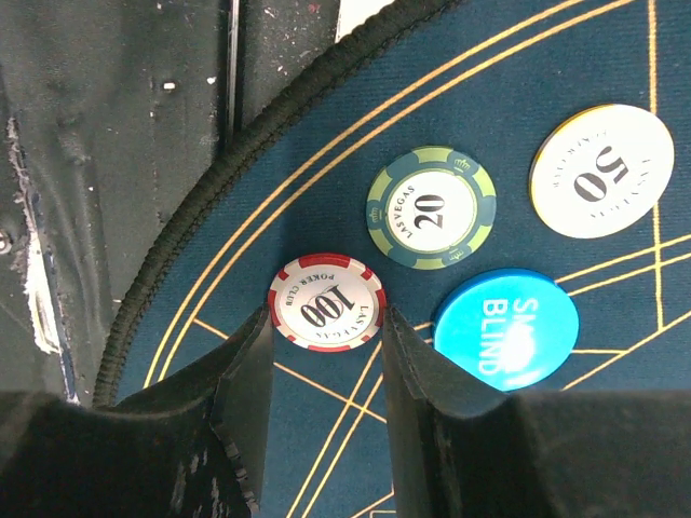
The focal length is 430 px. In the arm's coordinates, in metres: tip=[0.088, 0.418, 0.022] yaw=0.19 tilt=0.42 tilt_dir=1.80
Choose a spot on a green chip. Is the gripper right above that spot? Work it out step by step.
Green chip: pixel (433, 200)
Going straight down, the gripper lands at: (332, 317)
Error right in the picture ≈ 0.033 m
Error up in the picture ≈ 0.043 m
Picture right, in the arm's axes = (cos(yaw), sin(yaw)) = (cos(0.19), sin(0.19)) = (0.982, 0.189)
Picture up, in the arm's axes = (-sin(yaw), cos(yaw)) = (-0.189, 0.982)
Move = error right × picture right + error up × picture up = 0.033 × (0.982, 0.189) + 0.043 × (-0.189, 0.982) = (0.024, 0.048) m
Goal = tip + move = (0.088, 0.418) + (0.024, 0.048) = (0.112, 0.466) m
Distance to move = √(0.024² + 0.048²) = 0.054 m
Lined up (within 0.02 m)? 0.054 ≥ 0.02, so no
